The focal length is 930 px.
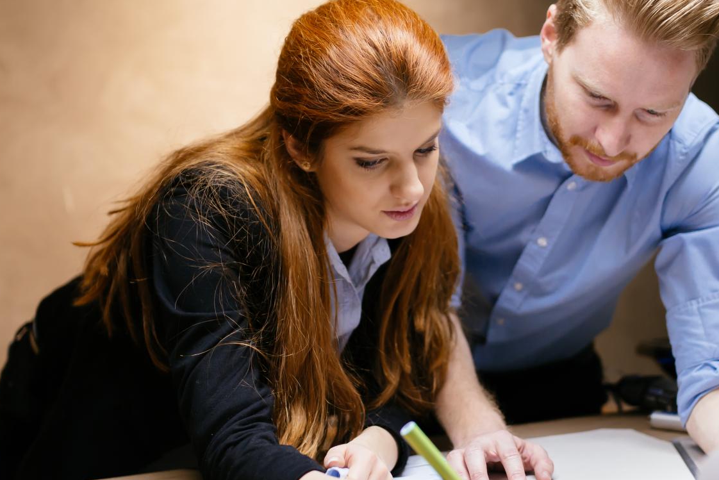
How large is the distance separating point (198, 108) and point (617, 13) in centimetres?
223

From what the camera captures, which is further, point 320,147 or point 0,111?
point 0,111

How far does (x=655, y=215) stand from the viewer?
1364 mm

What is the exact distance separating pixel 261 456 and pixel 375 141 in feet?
1.24

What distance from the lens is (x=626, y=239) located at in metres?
1.40

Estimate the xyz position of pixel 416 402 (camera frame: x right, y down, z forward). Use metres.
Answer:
(0.08, 0.22, 1.26)

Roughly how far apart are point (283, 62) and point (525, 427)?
636mm

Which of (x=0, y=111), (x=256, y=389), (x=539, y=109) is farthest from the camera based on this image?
(x=0, y=111)

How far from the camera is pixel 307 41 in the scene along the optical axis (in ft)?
3.69

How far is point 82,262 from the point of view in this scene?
312cm

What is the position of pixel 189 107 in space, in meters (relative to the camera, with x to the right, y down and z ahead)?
(-0.57, -0.45, 3.25)

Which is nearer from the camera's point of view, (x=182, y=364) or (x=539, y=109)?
(x=182, y=364)

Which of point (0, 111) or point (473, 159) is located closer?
point (473, 159)

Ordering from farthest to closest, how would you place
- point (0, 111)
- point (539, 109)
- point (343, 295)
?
point (0, 111), point (539, 109), point (343, 295)

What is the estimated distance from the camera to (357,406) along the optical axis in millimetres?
1151

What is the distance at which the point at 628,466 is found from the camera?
1093 millimetres

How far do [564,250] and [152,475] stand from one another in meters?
0.71

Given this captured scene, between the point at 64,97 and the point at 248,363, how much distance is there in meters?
2.28

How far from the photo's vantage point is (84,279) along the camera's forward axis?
137 centimetres

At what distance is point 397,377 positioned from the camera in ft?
4.07

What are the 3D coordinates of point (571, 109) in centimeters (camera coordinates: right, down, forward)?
(30, -18, 130)

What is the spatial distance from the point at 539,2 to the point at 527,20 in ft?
0.31

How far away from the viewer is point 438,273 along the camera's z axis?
1.30 metres
